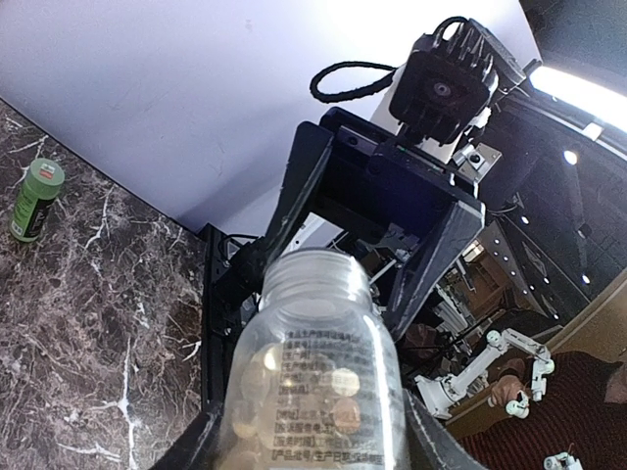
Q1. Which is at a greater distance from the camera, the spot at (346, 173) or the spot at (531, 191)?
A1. the spot at (531, 191)

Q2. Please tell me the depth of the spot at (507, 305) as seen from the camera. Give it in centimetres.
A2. 268.6 cm

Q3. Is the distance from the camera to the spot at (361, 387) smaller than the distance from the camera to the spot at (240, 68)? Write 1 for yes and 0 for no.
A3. 1

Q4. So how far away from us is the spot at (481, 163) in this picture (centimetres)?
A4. 76.4 cm

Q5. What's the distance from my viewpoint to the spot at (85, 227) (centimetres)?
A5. 45.3 cm

